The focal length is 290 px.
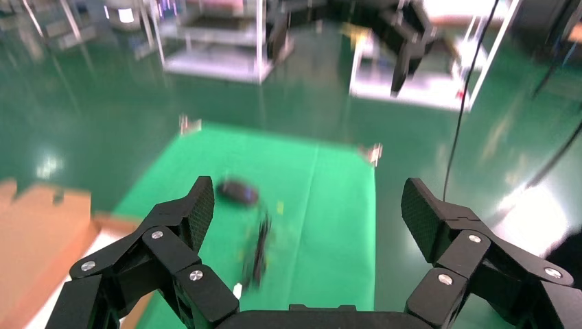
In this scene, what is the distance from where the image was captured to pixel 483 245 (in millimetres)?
98

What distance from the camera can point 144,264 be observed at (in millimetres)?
97

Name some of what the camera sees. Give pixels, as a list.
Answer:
- mouse [237,192]
